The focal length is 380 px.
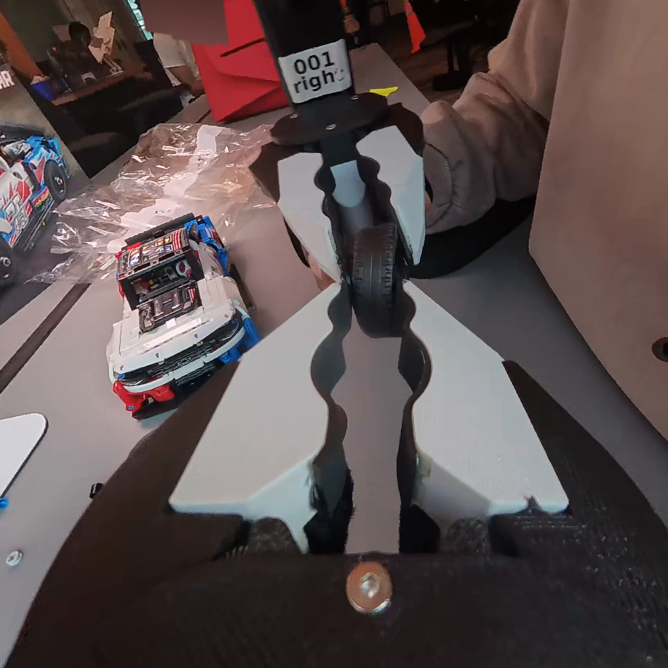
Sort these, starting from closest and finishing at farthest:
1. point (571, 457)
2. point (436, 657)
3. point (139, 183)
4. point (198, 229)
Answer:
point (436, 657), point (571, 457), point (198, 229), point (139, 183)

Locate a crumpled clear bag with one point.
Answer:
(171, 172)

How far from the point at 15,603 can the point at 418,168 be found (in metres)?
0.34

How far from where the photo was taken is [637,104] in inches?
7.09

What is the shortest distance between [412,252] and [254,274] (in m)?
0.33

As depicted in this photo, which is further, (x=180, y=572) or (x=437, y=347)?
(x=437, y=347)

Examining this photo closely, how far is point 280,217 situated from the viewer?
21.86 inches

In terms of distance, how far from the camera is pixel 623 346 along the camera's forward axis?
21.2 cm

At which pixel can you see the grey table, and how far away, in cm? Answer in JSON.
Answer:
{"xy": [62, 386], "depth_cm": 40.9}

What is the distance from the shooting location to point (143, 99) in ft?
4.35

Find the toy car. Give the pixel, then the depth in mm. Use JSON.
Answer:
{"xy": [176, 311], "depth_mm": 347}

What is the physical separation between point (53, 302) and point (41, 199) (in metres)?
0.16

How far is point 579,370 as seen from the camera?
9.43 inches

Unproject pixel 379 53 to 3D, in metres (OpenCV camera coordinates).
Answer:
(0.156, -0.902, 1.194)

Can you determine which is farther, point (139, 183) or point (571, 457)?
point (139, 183)

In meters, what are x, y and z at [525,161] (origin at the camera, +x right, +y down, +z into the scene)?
(0.184, -0.165, 0.342)

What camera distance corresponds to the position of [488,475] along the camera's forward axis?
0.07 meters

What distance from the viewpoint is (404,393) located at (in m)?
0.27

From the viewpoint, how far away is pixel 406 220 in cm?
15.6

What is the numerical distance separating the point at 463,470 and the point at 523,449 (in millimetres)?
13

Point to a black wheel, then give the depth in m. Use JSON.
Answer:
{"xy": [373, 286], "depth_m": 0.128}
